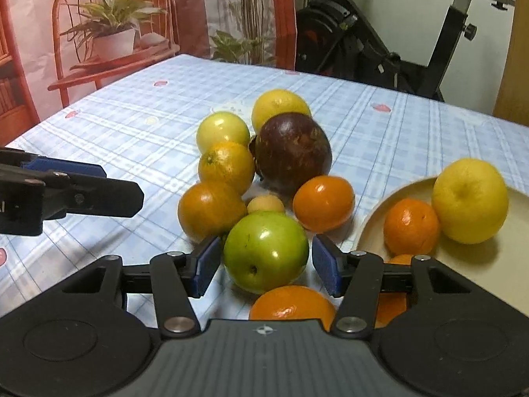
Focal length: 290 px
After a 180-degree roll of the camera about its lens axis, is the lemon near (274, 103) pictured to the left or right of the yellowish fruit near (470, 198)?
right
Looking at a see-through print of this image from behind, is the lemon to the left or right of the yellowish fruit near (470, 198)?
right
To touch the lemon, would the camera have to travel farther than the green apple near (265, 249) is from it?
yes
